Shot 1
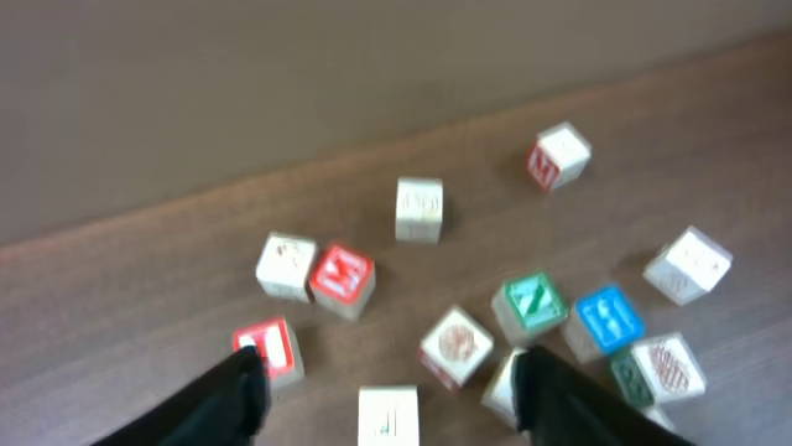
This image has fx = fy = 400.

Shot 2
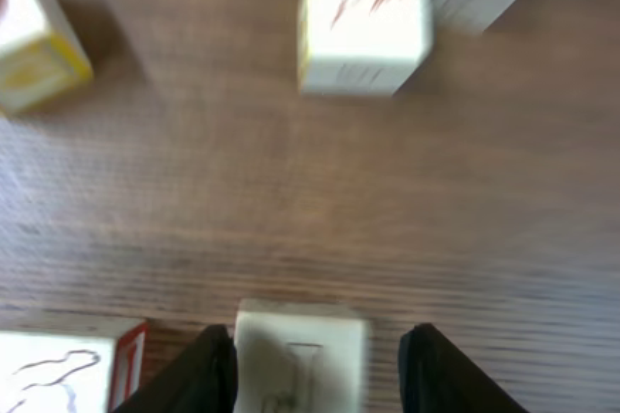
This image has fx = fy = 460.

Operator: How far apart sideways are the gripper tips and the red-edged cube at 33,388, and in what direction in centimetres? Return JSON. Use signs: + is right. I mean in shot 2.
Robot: {"right_cm": -6.1}
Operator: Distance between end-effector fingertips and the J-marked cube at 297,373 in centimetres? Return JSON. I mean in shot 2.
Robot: {"answer_cm": 1.3}
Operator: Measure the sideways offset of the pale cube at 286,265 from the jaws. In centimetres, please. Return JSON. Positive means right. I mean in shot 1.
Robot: {"right_cm": -6.6}
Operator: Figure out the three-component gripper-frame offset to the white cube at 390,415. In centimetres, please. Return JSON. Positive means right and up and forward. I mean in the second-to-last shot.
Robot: {"right_cm": -0.3, "up_cm": -10.3, "forward_cm": 6.8}
